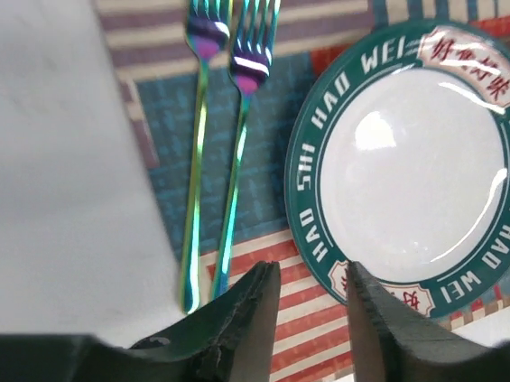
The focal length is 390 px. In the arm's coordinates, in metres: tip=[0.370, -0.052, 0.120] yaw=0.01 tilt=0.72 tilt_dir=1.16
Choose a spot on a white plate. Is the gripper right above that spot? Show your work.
White plate: at (415, 172)
Where the gripper would land: (255, 214)
Error right in the picture ≈ 0.111 m
Error up in the picture ≈ 0.023 m
Picture right, in the arm's axes = (cos(yaw), sin(yaw)) = (cos(0.01), sin(0.01)) = (1.000, 0.010)
Picture up, in the arm's axes = (-sin(yaw), cos(yaw)) = (-0.010, 1.000)
Move = error right × picture right + error up × picture up = 0.111 × (1.000, 0.010) + 0.023 × (-0.010, 1.000) = (0.111, 0.024) m
Goal = tip + move = (0.370, -0.052) + (0.111, 0.024) = (0.481, -0.028) m
Distance to move = √(0.111² + 0.024²) = 0.114 m
Lined up (within 0.02 m)? 0.114 ≥ 0.02, so no
